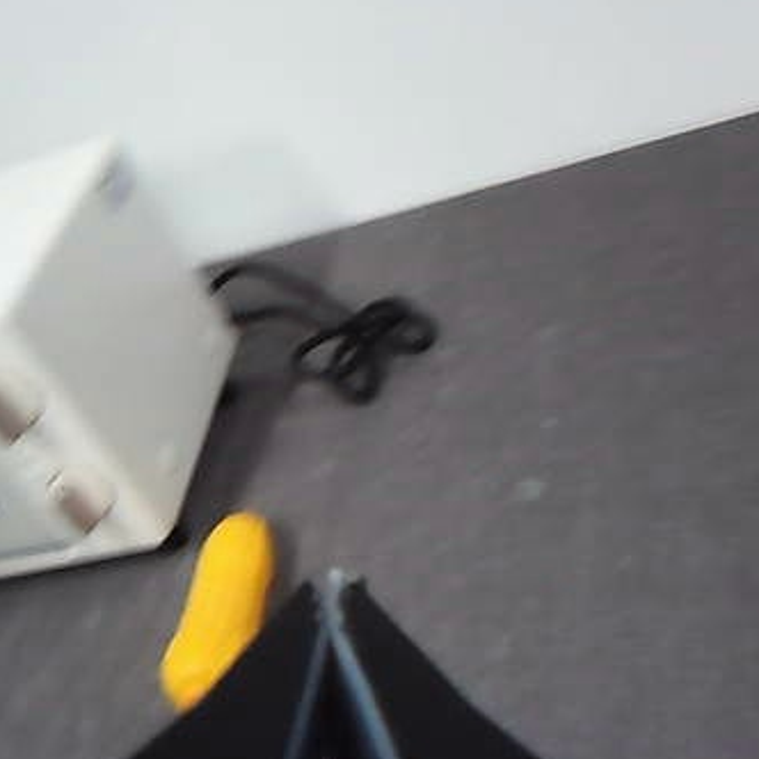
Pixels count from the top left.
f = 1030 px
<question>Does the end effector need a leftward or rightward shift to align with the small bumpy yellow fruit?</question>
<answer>left</answer>
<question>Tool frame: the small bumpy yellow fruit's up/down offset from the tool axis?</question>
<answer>down by 22.2 cm</answer>
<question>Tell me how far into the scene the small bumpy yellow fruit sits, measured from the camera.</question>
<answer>54.1 cm</answer>
